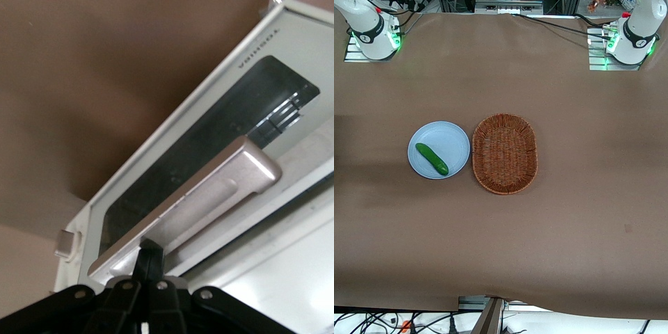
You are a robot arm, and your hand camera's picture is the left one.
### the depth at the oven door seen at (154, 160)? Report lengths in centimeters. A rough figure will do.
Estimated at 27 cm.

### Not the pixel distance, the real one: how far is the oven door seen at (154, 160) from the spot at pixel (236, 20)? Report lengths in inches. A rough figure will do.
~6 in

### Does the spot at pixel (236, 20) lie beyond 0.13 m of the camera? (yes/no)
yes

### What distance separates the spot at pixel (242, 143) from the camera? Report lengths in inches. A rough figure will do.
Depth: 5 in.

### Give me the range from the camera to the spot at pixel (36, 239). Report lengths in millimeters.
Its depth is about 419 mm.

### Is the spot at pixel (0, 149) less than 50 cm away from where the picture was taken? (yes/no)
yes

